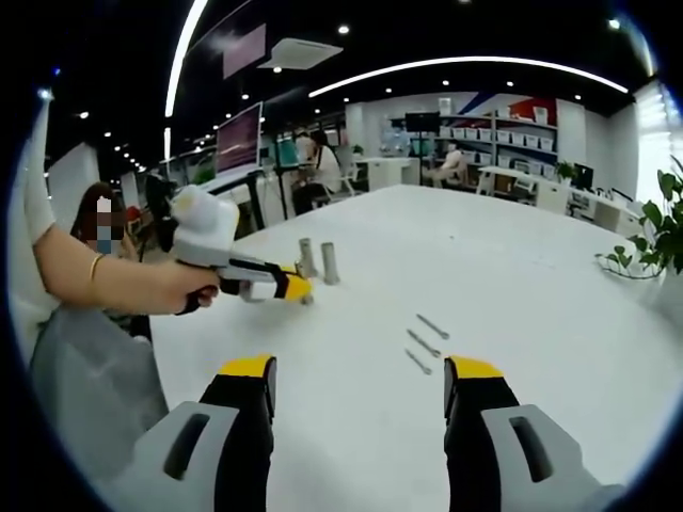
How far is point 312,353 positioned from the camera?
0.233 m

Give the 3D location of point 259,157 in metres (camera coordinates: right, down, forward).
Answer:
(-0.305, -0.338, 0.645)

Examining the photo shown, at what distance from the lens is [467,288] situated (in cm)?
31.1

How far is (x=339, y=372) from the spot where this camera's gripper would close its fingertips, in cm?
9.9

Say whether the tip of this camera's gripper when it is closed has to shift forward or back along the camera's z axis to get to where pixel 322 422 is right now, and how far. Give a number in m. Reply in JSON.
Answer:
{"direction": "forward", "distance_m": 0.032}

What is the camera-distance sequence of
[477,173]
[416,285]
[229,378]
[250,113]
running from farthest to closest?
[477,173] → [250,113] → [416,285] → [229,378]

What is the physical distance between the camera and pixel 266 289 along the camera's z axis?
0.782 feet

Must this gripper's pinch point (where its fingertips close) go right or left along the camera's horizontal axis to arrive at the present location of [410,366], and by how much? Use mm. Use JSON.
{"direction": "right", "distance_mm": 55}

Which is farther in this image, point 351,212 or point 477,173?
point 477,173

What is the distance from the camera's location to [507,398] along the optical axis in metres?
0.081

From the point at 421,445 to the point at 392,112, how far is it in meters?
6.457

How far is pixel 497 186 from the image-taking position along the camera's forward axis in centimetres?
388.5

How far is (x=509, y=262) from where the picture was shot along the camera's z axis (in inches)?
14.25

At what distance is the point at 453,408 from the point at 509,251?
1.406 feet

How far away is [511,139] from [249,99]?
18.685ft

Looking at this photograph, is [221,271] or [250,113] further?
[250,113]

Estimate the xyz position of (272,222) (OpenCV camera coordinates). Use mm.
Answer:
(-790, -373, 2118)

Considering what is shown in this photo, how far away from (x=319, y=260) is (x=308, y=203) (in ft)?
7.154

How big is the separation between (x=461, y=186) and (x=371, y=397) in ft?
15.006

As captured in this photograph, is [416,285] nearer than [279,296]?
No

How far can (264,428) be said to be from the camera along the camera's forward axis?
0.089m

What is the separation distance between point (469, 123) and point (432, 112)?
1712 millimetres

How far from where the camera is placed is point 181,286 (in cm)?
17.8

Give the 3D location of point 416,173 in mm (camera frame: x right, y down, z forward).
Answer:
(1181, -1600, 3839)

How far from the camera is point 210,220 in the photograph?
18.1 centimetres

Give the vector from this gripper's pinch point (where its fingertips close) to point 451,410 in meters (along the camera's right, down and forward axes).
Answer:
(0.053, 0.025, -0.025)

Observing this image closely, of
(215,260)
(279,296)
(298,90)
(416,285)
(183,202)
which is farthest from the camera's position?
(298,90)
